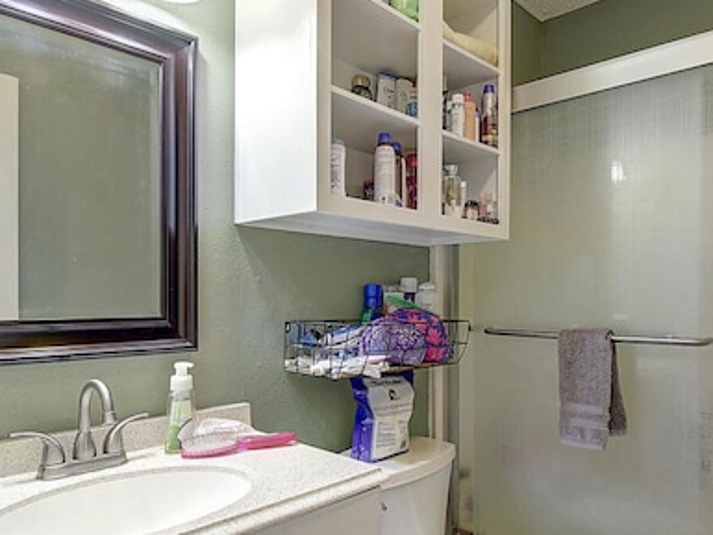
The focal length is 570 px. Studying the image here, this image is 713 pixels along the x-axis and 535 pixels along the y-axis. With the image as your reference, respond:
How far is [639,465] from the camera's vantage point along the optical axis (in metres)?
1.62

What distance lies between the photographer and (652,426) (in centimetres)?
161

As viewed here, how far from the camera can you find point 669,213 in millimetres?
1605

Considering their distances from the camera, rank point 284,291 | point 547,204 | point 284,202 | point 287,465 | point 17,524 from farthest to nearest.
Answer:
point 547,204
point 284,291
point 284,202
point 287,465
point 17,524

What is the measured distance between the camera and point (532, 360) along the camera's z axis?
182 centimetres

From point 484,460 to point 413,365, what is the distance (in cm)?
67

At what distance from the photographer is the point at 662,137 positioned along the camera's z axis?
1626 mm

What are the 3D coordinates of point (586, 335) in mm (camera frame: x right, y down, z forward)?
(691, 209, 1675)

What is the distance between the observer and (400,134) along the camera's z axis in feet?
4.77

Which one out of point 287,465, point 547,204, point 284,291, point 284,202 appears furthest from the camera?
point 547,204

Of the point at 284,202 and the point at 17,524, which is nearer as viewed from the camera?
the point at 17,524

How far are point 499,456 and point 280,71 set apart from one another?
1.39 meters

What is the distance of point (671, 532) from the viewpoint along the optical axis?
1529 millimetres

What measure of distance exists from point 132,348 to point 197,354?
0.14 meters

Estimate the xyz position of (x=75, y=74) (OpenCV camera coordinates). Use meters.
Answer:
(-0.51, -0.35, 1.09)

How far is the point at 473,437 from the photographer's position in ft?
6.29

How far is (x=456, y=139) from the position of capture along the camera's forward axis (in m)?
1.50

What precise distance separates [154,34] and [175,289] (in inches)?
20.0

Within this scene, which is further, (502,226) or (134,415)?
(502,226)

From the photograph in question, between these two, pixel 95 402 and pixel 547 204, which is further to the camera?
pixel 547 204

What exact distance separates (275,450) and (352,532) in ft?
0.87

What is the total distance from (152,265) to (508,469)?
1335 mm

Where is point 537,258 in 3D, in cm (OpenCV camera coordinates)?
(59, -3, 183)
